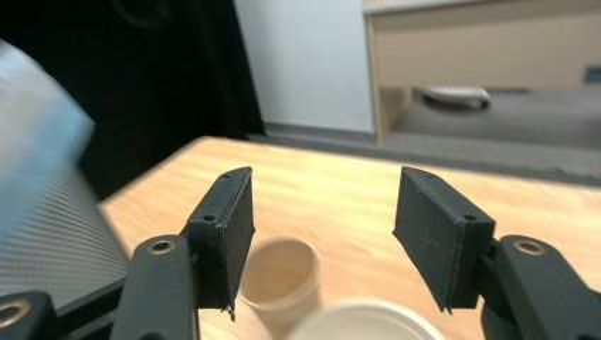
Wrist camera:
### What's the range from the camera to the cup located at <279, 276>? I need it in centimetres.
I'd estimate 30.6 centimetres.

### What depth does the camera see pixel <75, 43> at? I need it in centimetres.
Maybe 121.3 centimetres.

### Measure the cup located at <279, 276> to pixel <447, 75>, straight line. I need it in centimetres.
Somewhere around 136.0 centimetres.

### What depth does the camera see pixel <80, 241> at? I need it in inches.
Depth: 7.6 inches.

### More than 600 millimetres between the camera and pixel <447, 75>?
Yes

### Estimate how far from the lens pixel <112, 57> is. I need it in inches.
Pixel <112, 57> sits about 52.7 inches away.

